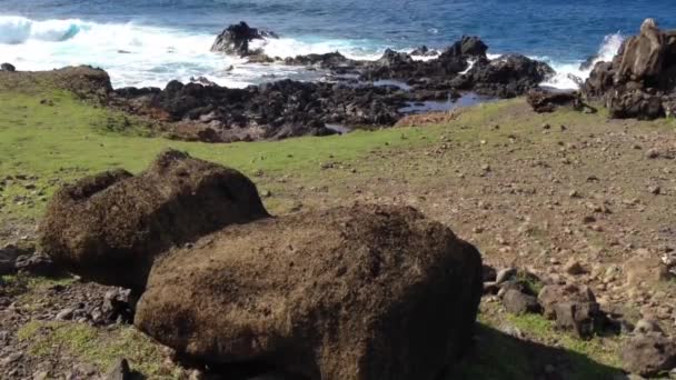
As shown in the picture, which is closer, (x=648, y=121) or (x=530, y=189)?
(x=530, y=189)

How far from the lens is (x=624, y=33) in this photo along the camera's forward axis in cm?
4906

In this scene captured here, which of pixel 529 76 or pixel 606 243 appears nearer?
pixel 606 243

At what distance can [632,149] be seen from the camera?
15805 millimetres

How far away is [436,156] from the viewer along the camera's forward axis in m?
15.9

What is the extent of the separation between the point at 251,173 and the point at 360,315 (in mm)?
9348

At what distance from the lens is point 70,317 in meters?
8.35

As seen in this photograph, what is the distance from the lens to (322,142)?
17.9m

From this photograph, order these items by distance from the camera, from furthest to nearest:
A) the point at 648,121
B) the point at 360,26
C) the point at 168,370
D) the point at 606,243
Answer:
1. the point at 360,26
2. the point at 648,121
3. the point at 606,243
4. the point at 168,370

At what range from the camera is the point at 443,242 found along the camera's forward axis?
6.36m

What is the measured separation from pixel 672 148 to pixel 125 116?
1285cm

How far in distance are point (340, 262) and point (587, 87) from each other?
17.5 meters

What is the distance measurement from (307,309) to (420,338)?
849 mm

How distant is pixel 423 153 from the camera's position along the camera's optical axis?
16047 millimetres

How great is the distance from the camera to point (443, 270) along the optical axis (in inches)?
242

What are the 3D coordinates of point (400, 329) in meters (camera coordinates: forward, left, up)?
(5.74, -0.45, -0.99)

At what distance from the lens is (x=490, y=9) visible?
61.4 metres

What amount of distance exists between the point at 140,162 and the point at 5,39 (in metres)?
41.3

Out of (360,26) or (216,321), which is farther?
(360,26)

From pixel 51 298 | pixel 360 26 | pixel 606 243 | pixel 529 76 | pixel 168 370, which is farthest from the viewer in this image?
pixel 360 26

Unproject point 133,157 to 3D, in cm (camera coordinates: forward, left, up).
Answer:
(1559, 394, 63)

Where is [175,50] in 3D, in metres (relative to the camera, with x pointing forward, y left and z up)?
(47.47, 9.59, 8.21)

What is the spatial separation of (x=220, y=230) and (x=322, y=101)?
2275 centimetres
